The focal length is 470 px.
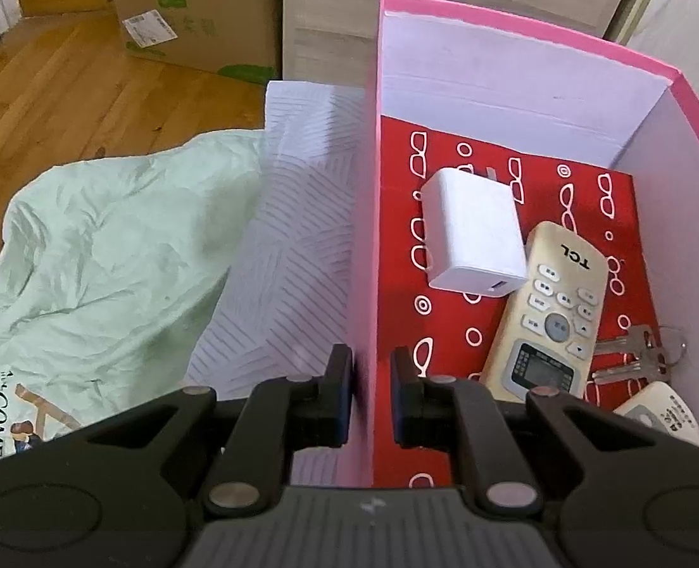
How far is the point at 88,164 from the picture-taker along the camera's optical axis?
0.621m

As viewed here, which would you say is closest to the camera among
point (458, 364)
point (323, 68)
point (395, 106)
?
point (458, 364)

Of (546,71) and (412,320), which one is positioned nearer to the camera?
(412,320)

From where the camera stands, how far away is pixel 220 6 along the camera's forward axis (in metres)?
0.649

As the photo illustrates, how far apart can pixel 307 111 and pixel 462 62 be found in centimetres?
12.6

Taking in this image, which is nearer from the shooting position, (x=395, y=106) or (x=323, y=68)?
(x=395, y=106)

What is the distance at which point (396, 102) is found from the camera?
0.906ft

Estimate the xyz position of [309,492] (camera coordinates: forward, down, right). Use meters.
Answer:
(0.063, 0.030, -0.006)

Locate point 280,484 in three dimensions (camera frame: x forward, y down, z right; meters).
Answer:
(0.066, 0.030, -0.010)

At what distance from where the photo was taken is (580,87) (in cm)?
25.1

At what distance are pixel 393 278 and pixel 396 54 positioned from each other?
0.129 metres

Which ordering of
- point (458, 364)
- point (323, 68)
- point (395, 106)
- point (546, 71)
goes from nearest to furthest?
point (458, 364) < point (546, 71) < point (395, 106) < point (323, 68)

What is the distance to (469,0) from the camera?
51.7 cm

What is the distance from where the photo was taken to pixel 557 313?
0.761 feet

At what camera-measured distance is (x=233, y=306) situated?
24.8 centimetres

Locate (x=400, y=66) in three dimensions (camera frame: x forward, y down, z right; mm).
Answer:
(255, -126, 29)

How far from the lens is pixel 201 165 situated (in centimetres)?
68.5

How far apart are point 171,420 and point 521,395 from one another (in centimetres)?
17.4

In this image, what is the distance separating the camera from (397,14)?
0.225m

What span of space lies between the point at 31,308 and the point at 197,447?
1.941 feet

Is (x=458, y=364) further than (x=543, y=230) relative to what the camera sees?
No

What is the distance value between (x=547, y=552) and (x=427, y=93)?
0.266 metres

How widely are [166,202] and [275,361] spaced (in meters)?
0.503
